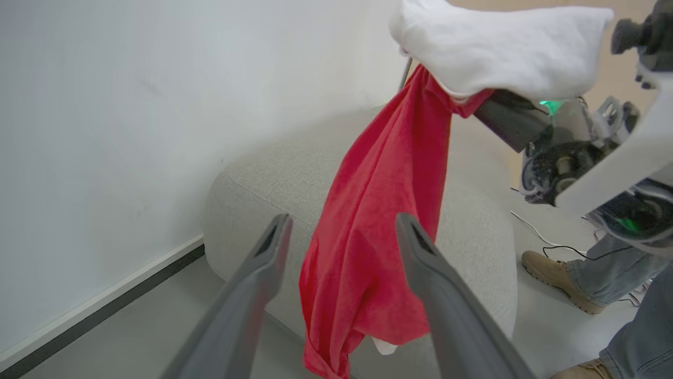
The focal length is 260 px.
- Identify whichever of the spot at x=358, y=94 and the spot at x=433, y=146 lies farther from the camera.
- The spot at x=358, y=94.
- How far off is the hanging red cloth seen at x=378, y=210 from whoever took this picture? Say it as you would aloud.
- Sixteen centimetres.
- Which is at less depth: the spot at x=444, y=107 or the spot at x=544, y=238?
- The spot at x=444, y=107.
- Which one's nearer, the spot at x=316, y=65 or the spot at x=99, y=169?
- The spot at x=99, y=169.
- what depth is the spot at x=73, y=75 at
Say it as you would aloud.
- Thirty-two centimetres.
